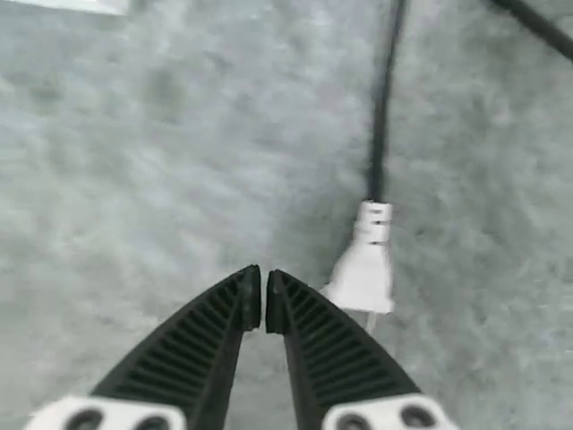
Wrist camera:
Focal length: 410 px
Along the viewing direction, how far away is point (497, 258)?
164mm
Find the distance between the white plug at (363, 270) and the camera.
157mm
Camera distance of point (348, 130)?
147mm
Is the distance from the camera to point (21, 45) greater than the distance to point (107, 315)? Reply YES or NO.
NO
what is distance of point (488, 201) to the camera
158mm
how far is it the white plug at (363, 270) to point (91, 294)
101mm
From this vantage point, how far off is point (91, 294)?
149mm
